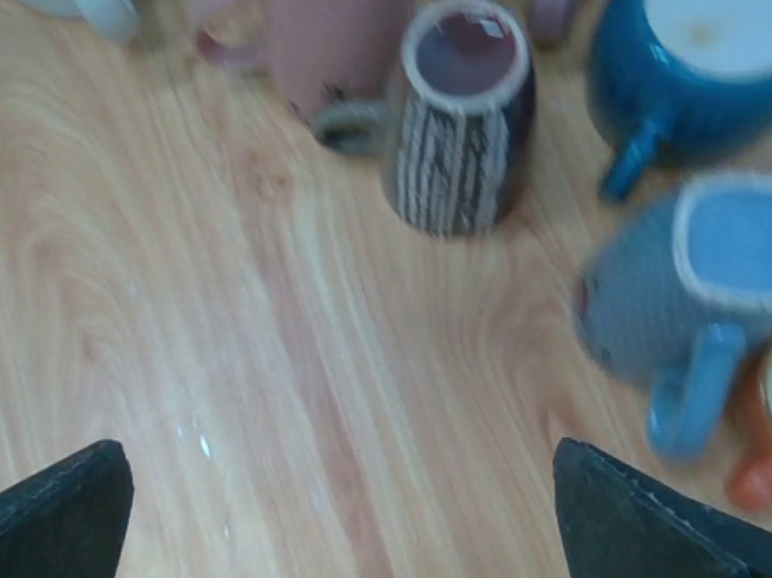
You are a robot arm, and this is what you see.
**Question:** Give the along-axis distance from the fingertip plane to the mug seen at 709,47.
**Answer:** 17.4 cm

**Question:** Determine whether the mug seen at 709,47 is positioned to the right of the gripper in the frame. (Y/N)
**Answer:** Y

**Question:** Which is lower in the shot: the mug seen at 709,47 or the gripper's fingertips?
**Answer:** the gripper's fingertips

